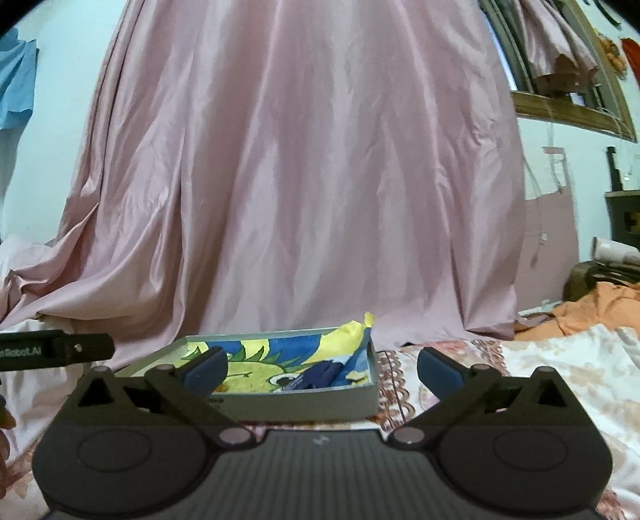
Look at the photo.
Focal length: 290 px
Q: Quick one: the dark blue snack packet located at x=316, y=376 or the tray located at x=304, y=406, which is farther out from the camera? Tell me briefly.
A: Looks like the dark blue snack packet.
Q: Quick one: the surface at x=453, y=201 or the surface at x=141, y=275, which is farther out from the camera? Tell me briefly.
A: Looks like the surface at x=453, y=201.
Q: Find the depth of the surface at x=301, y=246. Answer in cm. A rough figure will do. Answer in a sentence.
A: The depth is 56 centimeters.
